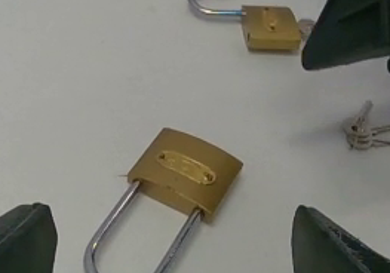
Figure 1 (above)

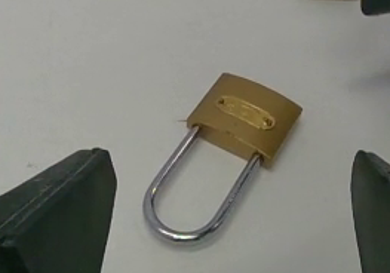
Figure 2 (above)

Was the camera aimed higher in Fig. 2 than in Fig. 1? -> No
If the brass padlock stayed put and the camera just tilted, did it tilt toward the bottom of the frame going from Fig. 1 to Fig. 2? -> Yes
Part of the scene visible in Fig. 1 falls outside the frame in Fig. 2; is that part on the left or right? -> Right
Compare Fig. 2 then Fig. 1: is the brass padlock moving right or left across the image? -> Left
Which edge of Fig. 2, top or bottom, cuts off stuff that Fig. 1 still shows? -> Top
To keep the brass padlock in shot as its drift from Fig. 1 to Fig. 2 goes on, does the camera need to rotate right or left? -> Right
